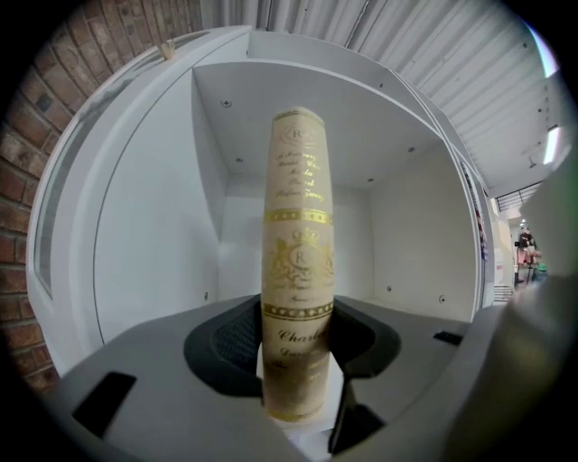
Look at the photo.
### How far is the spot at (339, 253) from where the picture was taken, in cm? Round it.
~32 cm

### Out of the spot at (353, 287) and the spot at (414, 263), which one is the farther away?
The spot at (353, 287)

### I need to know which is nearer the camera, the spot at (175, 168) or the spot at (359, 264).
The spot at (175, 168)

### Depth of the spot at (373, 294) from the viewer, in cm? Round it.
~32 cm

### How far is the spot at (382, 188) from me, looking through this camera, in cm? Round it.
~30 cm

